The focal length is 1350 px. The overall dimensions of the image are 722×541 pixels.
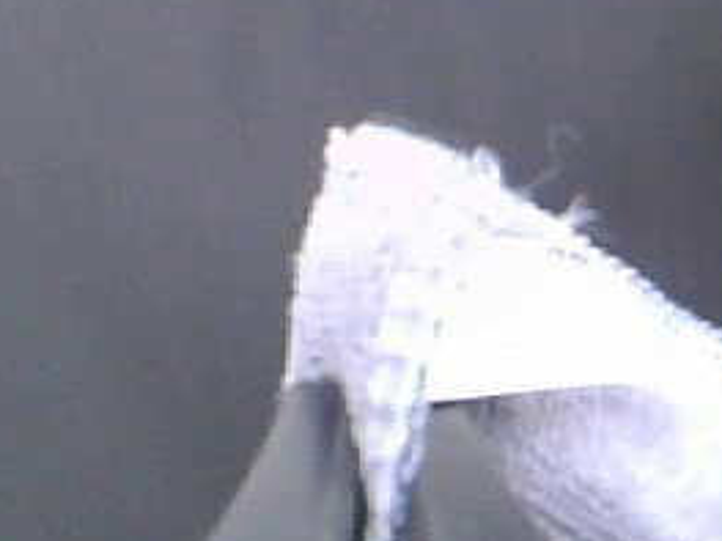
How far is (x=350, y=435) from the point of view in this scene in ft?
0.35

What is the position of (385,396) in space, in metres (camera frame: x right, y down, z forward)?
(0.002, 0.010, 0.108)

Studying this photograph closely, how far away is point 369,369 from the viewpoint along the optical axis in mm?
110

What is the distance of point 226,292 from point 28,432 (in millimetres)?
95

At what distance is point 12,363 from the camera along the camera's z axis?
55.6 cm

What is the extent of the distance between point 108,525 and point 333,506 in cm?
41.9

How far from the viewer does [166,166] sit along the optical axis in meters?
0.62

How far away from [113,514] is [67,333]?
0.09m

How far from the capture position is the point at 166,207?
603 mm

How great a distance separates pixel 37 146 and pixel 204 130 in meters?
0.08

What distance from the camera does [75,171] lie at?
62.8 cm

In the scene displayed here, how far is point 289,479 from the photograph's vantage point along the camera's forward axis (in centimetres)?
9.9

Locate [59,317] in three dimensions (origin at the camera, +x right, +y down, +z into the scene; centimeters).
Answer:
(-12.6, 1.9, 56.9)

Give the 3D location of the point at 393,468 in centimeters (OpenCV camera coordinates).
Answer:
(0.2, 1.4, 10.2)

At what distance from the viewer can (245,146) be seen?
62.2 centimetres

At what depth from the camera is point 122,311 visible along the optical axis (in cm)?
56.5

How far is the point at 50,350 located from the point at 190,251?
0.233ft
